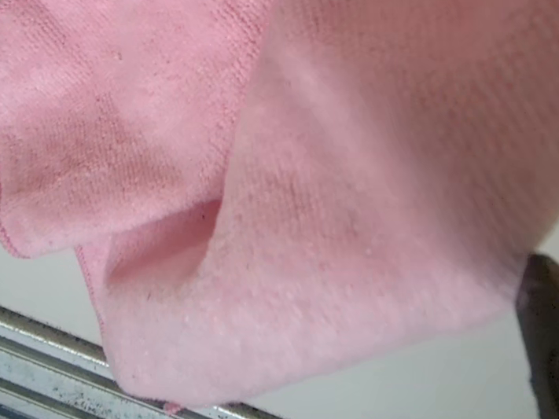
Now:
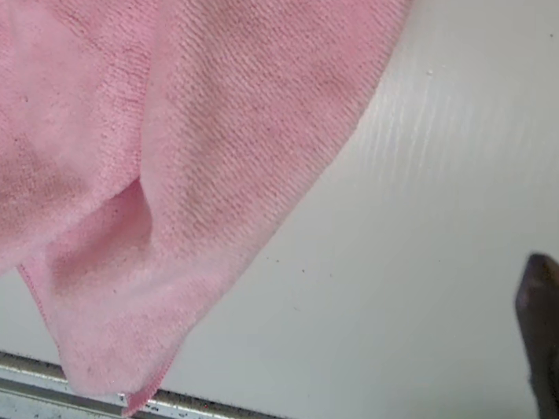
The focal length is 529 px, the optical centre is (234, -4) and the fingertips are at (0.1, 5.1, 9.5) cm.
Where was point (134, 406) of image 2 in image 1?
[176, 409]
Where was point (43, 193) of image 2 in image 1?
[126, 173]
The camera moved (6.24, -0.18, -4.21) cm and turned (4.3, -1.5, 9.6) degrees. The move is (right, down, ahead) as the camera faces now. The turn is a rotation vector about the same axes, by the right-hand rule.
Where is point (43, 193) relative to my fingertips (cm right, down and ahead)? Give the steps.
Match in image 1: (126, 173)
Lens distortion: small
Corrected for the turn = (126, 173) rotated by (-4.3, 1.5, -9.6) degrees = (172, 232)
Parallax in x = 172 - 43 = 129 px
Pixels from centre = 172 - 234 = -62 px
Depth = (focal length × move right - pixels from centre × move ahead) / parallax = (529 × 6.24 - (-62) × (-4.21)) / 129 = (3300.96 - 261.02) / 129 = 3039.94 / 129 = 23.6 cm
Right of the camera ≈ -8.6 cm
Down from the camera ≈ 8.2 cm
From the fingertips = (right, down, depth) - fingertips = (-8.6, 8.2, 23.6) - (0.1, 5.1, 9.5) = (-8.7, 3.1, 14.1) cm
Between the fingers? no
